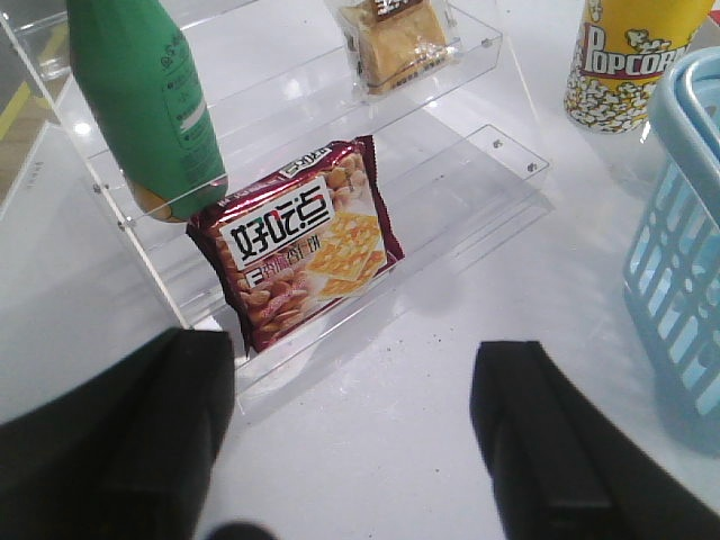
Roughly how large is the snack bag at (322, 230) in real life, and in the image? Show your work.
True size: about 13.3 cm
Edge pixels: (223, 284), (380, 200)
Size in the image = sqrt((380 - 223)^2 + (284 - 200)^2) = 178 px
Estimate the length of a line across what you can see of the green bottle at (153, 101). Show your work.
True size: about 6.3 cm
Edge pixels: (95, 119), (201, 87)
Size in the image = sqrt((201 - 95)^2 + (119 - 87)^2) = 111 px
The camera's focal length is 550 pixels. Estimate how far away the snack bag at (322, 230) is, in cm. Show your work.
Distance from the camera = focal length * true size / size in the image = 550 * 13.3 / 178 = 41.1 cm
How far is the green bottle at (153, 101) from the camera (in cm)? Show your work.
Distance from the camera = focal length * true size / size in the image = 550 * 6.3 / 111 = 31.2 cm
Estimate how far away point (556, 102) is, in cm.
61.6
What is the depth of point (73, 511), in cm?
7.0
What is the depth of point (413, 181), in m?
0.55
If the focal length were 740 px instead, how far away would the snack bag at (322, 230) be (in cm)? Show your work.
Distance from the camera = focal length * true size / size in the image = 740 * 13.3 / 178 = 55.3 cm
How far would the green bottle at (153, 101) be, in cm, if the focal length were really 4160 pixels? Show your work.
Distance from the camera = focal length * true size / size in the image = 4160 * 6.3 / 111 = 236.1 cm
